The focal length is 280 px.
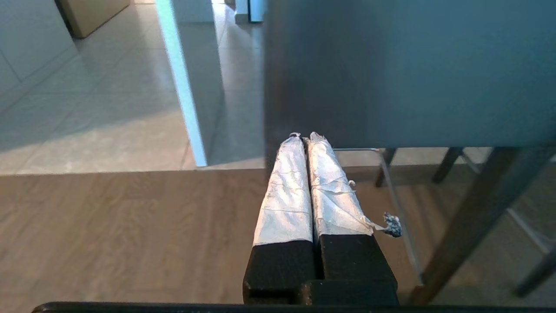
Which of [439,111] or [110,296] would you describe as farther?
[110,296]

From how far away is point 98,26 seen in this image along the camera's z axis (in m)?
2.069

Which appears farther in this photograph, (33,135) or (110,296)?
(33,135)

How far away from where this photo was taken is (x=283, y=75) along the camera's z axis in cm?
28.0

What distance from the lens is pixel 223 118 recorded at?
1.286m

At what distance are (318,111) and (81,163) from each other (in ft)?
3.569

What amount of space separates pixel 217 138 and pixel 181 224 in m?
0.426

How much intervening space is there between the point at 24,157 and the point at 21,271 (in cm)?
51.4

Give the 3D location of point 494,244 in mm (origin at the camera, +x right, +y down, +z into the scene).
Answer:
(651, 254, 846)

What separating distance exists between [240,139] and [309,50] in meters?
0.937

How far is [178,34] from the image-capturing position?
73.9cm

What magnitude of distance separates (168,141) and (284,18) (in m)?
1.041

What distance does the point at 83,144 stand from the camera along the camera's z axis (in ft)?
3.702

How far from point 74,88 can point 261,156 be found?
3.641 feet

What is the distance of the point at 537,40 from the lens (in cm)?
26.4

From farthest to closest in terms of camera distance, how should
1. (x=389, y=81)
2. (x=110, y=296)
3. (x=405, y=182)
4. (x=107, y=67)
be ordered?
(x=107, y=67), (x=405, y=182), (x=110, y=296), (x=389, y=81)

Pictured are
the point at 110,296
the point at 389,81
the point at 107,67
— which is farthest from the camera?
the point at 107,67

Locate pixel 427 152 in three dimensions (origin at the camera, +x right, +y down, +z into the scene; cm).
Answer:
(60.4, -3.4, 115.0)

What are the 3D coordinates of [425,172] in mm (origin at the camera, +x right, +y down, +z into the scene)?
(550, 43, 1066)

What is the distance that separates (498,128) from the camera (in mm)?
337

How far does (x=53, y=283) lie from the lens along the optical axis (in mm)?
736

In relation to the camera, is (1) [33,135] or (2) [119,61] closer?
(1) [33,135]

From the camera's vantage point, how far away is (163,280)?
2.459 ft
